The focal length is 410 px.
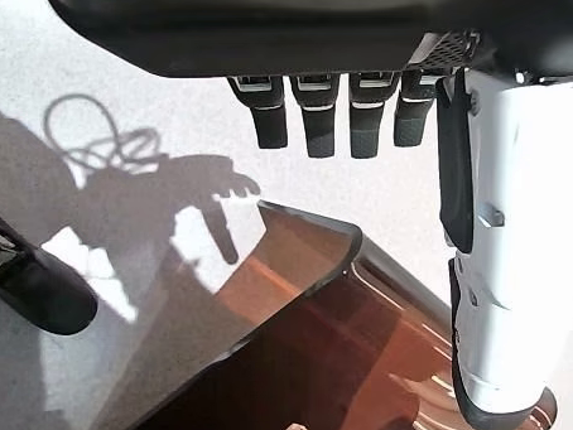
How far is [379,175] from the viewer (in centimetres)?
67.5

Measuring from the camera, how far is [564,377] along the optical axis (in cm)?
98.5

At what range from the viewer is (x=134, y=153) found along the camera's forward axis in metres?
0.551

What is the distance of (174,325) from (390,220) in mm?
365

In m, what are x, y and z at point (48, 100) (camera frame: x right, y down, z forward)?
(-0.282, -0.139, 0.519)

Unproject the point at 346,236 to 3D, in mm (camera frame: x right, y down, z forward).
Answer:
(42, 15, 285)

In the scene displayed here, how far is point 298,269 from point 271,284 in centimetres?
4.5

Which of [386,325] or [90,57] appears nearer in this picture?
[386,325]

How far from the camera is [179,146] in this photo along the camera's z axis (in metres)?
0.570

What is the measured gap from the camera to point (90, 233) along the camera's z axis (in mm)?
533

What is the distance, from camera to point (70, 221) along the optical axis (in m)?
0.525

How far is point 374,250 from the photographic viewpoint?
0.272 m

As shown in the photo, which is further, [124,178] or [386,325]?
[124,178]

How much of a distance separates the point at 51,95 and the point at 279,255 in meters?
0.353

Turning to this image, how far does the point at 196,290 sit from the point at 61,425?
0.659 feet

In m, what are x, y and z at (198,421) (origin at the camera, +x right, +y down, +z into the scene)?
(-0.076, 0.184, 0.393)

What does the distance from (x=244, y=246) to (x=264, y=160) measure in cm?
12.9

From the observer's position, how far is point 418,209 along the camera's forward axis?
2.296ft

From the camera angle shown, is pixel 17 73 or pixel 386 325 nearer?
pixel 386 325

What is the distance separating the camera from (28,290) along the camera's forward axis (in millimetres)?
469

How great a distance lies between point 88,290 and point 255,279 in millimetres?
204
